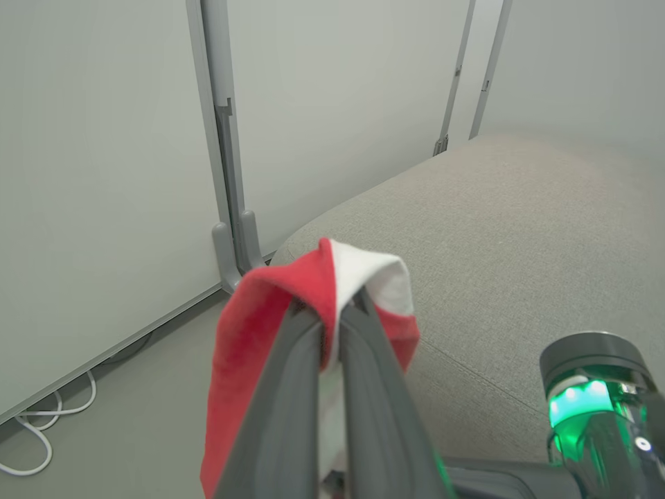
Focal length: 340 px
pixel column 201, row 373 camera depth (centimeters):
73.2
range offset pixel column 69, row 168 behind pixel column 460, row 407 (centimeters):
13.8
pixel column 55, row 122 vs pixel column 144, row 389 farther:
pixel column 144, row 389
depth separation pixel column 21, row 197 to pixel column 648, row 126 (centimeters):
55.2
